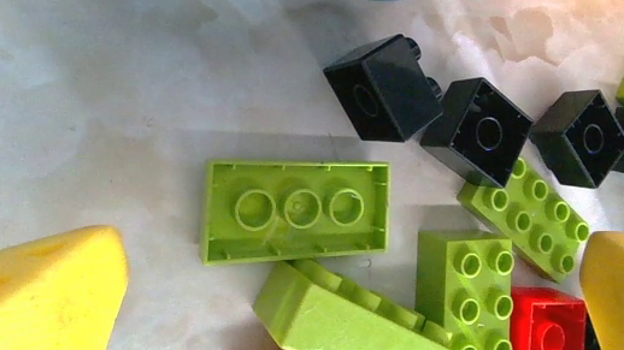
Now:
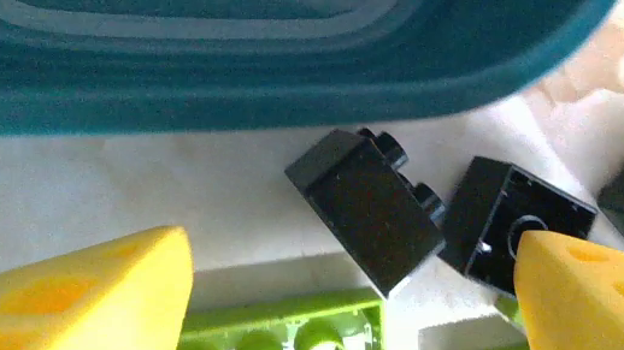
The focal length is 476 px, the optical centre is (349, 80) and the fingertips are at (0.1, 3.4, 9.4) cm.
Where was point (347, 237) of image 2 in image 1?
[383, 94]
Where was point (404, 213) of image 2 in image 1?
[419, 86]
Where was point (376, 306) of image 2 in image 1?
[385, 167]
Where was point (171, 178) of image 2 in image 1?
[245, 61]
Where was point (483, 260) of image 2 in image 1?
[461, 139]
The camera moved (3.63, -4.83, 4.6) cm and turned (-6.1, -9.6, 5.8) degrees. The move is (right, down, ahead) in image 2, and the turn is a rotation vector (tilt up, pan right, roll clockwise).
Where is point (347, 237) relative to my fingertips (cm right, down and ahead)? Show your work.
Same point in image 1: (383, 94)
Lens distortion: small
With the camera's turn undone = (383, 94) rotated by (6.1, 9.6, -5.8) degrees = (464, 35)
Disparity in y = 35 - 237 = -202 px
Pixels from centre = 35 - 80 = -45 px
Depth = (focal length × move down - pixels from centre × move ahead) / disparity = (476 × (-4.83) - (-45) × 4.6) / (-202) = (-2299.08 - (-207)) / (-202) = -2092.08 / (-202) = 10.4 cm
Right of the camera = (x - centre x) × depth / focal length = (347 - 349) × 10.4 / 476 = 0.0 cm
Down from the camera = (y - centre y) × depth / focal length = (237 - 80) × 10.4 / 476 = 3.4 cm
Offset = (right, down, depth) - fingertips = (0.0, 3.4, 10.4) - (0.1, 3.4, 9.4) = (-0.1, 0.0, 1.0) cm
Between the fingers? maybe
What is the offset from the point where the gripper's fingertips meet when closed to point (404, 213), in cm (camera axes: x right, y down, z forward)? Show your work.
Same point in image 1: (419, 86)
Lens distortion: small
With the camera's turn undone = (419, 86) rotated by (6.1, 9.6, -5.8) degrees = (502, 23)
Disparity in y = 23 - 213 = -190 px
Pixels from centre = 23 - 80 = -57 px
Depth = (focal length × move down - pixels from centre × move ahead) / disparity = (476 × (-4.83) - (-57) × 4.6) / (-190) = (-2299.08 - (-262.2)) / (-190) = -2036.88 / (-190) = 10.7 cm
Right of the camera = (x - centre x) × depth / focal length = (404 - 349) × 10.7 / 476 = 1.2 cm
Down from the camera = (y - centre y) × depth / focal length = (213 - 80) × 10.7 / 476 = 3.0 cm
Offset = (right, down, depth) - fingertips = (1.2, 3.0, 10.7) - (0.1, 3.4, 9.4) = (1.1, -0.4, 1.3) cm
Between the fingers? maybe
